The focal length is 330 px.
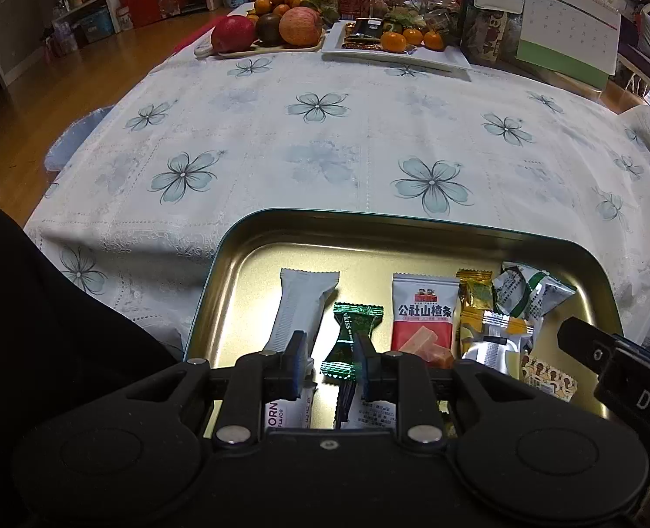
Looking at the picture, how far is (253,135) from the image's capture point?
340 mm

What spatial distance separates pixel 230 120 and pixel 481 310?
0.344 m

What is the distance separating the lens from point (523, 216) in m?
0.273

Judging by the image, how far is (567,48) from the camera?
39.4 centimetres

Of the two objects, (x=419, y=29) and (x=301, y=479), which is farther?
(x=419, y=29)

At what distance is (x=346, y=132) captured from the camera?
0.338m

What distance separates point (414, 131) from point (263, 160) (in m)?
0.172

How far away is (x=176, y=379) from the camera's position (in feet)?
0.276

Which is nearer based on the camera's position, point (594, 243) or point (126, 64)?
point (594, 243)

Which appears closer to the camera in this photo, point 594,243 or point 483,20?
point 594,243

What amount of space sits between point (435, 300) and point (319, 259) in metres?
0.089

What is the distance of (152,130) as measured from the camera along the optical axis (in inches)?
14.31

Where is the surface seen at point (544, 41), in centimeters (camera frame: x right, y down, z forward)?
(41.6, -42.5, 39.9)

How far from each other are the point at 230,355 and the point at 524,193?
0.316 metres

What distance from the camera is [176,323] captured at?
0.280 metres

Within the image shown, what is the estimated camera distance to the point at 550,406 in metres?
0.058

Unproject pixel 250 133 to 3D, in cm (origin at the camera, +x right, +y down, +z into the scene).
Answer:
(-8.5, -14.8, 34.3)

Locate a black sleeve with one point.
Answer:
(45, 306)
